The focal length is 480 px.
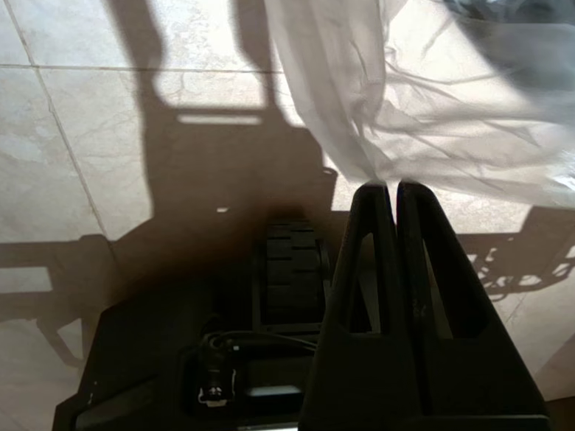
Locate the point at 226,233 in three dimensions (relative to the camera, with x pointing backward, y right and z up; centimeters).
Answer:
(-59.5, -7.3, -2.2)

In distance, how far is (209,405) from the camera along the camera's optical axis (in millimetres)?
403

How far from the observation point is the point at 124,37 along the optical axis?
0.41 metres

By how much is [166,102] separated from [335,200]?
0.21m

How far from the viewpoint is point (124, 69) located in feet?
1.40

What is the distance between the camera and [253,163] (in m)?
0.51

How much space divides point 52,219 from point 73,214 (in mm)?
25

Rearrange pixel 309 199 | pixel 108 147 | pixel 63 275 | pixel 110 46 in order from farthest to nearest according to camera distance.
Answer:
pixel 63 275, pixel 309 199, pixel 108 147, pixel 110 46

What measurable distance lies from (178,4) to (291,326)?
29.7 centimetres

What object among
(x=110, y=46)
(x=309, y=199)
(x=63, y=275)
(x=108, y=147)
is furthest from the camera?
(x=63, y=275)

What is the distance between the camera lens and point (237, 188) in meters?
0.54

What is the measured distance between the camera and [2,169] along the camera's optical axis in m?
0.51

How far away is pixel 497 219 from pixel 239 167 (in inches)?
13.40

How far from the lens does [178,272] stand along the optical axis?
0.65 m

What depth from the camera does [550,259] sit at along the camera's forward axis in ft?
2.23

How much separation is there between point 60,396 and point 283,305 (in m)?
0.65

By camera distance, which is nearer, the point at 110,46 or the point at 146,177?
the point at 110,46

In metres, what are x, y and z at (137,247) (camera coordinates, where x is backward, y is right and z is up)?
(-0.610, -0.181, -0.039)

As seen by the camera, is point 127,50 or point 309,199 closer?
point 127,50

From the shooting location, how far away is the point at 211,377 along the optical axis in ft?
1.30

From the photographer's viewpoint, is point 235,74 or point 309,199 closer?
point 235,74

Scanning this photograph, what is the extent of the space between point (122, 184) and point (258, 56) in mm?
211

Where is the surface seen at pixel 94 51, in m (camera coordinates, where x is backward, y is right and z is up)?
(-0.415, -0.157, 0.136)
